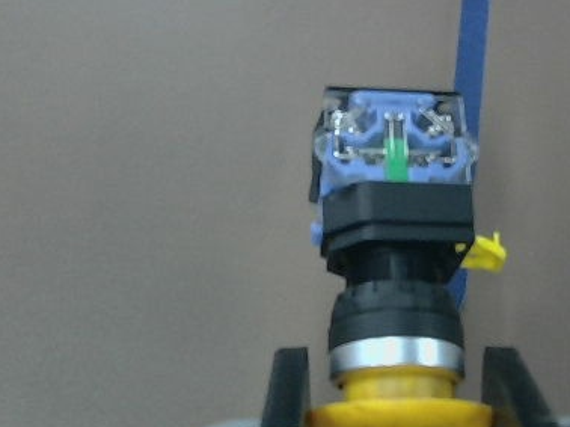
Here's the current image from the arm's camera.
Q: Compared with point x=29, y=178, is point x=317, y=180 closer to the camera? True or false?
A: true
Q: Point x=499, y=215 is how far from the camera?
A: The camera is 8.7 inches from point x=499, y=215.
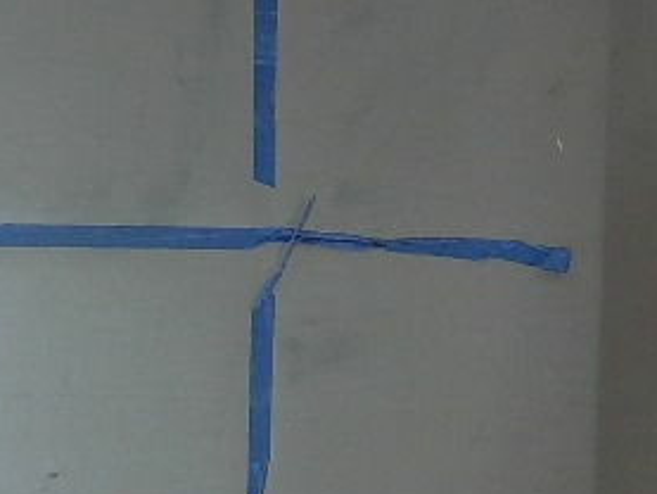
Q: Point x=601, y=309 is how far from the camera?
A: The camera is 19.3 inches from point x=601, y=309.
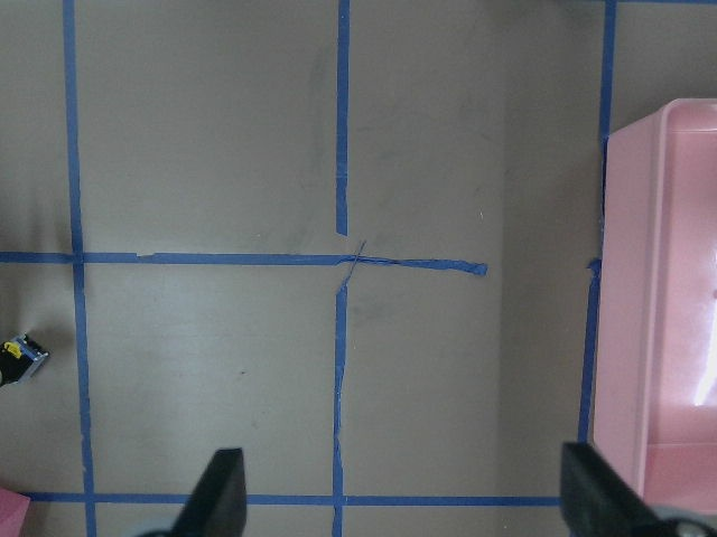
Q: Point x=501, y=92 is how far from the camera?
A: The camera is 18.2 inches from point x=501, y=92.
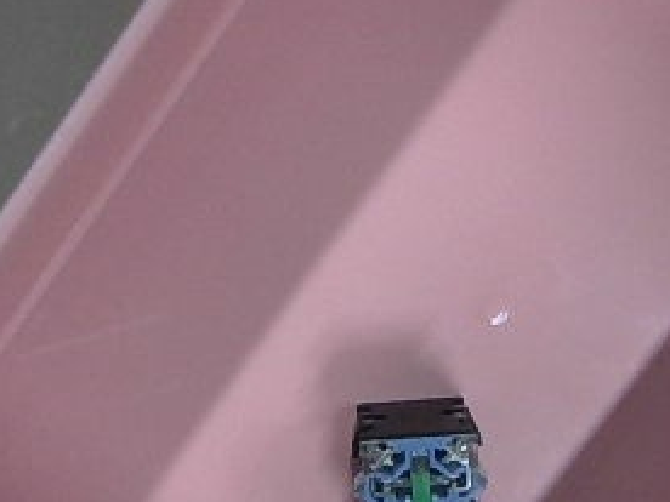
Q: Point x=450, y=185 is how far from the camera?
A: The camera is 12.6 inches from point x=450, y=185.
